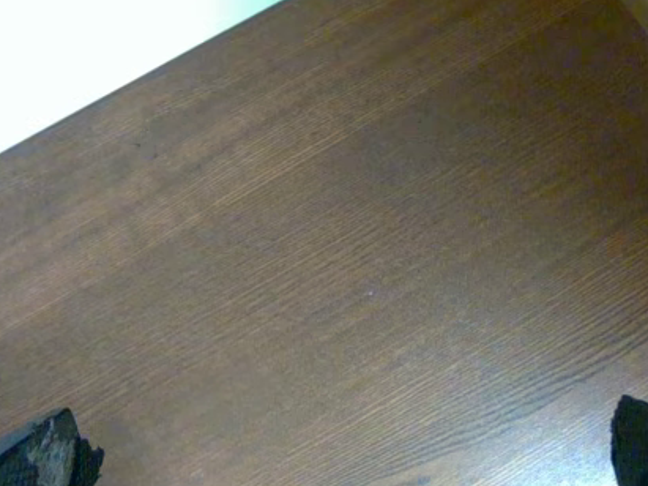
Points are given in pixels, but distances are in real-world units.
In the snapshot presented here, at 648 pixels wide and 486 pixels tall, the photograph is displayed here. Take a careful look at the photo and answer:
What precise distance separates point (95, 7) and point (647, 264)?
480mm

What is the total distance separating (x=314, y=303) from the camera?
1.386ft

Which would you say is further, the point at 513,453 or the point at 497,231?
the point at 497,231

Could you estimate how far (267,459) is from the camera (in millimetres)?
399

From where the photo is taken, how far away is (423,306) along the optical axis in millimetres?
420

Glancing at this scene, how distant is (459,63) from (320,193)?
0.174 meters

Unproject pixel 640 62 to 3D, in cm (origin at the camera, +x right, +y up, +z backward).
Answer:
(28.6, 16.3, -45.9)

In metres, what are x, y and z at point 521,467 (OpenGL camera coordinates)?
(0.154, -0.175, -0.393)

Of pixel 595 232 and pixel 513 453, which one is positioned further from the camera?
pixel 595 232

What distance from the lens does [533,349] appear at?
16.19 inches

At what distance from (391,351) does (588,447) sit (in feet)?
0.558

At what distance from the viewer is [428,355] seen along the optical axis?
1.351ft

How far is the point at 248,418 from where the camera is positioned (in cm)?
40.5

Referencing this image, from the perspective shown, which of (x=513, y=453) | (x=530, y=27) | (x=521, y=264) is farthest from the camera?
(x=530, y=27)

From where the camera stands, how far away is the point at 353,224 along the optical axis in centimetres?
43.5

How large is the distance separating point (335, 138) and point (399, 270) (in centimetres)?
12.9

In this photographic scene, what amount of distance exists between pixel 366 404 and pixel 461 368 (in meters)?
0.081

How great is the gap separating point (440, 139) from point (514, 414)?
23.6cm

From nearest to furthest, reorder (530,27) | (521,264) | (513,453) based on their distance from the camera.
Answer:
(513,453), (521,264), (530,27)

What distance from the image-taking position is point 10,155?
455mm

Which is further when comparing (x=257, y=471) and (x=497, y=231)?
(x=497, y=231)

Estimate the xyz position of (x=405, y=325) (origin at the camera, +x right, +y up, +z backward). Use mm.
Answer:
(67, -68, -417)

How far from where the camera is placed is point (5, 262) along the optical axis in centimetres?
43.6
